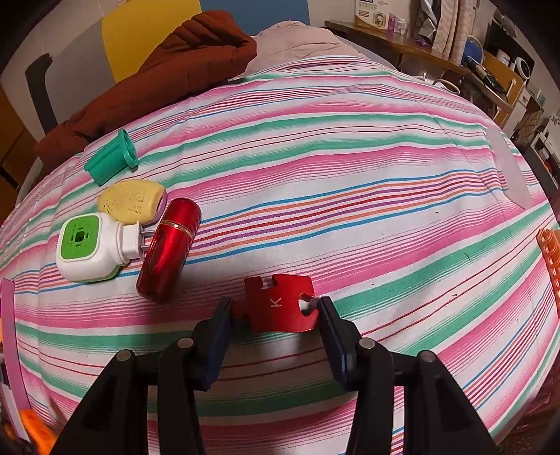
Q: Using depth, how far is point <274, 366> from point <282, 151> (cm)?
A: 17.0
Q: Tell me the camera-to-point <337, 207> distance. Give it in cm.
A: 15.3
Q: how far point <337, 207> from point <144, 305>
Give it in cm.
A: 15.8
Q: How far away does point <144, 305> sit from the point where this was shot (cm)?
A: 12.8
